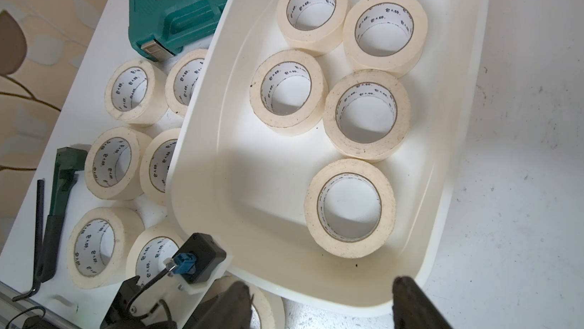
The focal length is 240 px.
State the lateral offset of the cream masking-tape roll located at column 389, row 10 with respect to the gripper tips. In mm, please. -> Should be 108 mm to the right.
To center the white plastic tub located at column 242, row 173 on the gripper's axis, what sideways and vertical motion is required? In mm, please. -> Aligning the claw with the white plastic tub located at column 242, row 173 in gripper coordinates takes 119 mm to the left and 100 mm down.
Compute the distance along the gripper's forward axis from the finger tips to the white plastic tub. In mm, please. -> It's 269 mm.
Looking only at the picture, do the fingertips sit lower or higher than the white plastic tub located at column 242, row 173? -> The fingertips are lower in the picture.
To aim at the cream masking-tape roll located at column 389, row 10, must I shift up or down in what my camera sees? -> The answer is up.
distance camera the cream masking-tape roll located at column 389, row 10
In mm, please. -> The camera is 360 mm from the cream masking-tape roll located at column 389, row 10.
